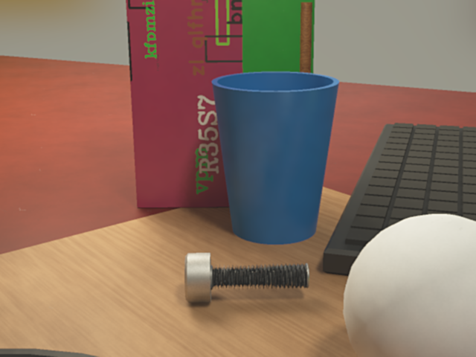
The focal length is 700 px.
- What is the depth value of the cup near x=274, y=151?
- Looks like 369 millimetres.
- Does the bolt near x=210, y=277 fall at a range of less than 500 millimetres from the camera? True or false?
- true
- Work out how far the spot at pixel x=420, y=269 is from the camera's viewpoint.
- 221 millimetres from the camera.
- checking depth order, the spot at pixel x=248, y=7 or the spot at pixel x=457, y=255 nearer the camera?
- The spot at pixel x=457, y=255, I think.
- What's the depth of the spot at pixel x=396, y=176 in this frame?
- 456 millimetres or so.
- How far do you reckon the cup near x=274, y=151 is from the bolt near x=210, y=277?
- Roughly 84 millimetres in a straight line.
